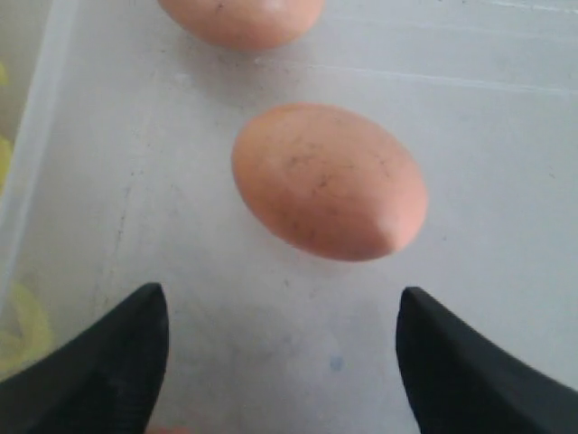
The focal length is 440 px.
The left/right gap between the gripper fingers and the brown egg seen at (239, 24) measures 0.014 m left.
To be level with the brown egg seen at (239, 24), the gripper must still advance 0.051 m.
In the wrist camera image, pointing straight at the brown egg seen at (239, 24) requires the gripper to move up.
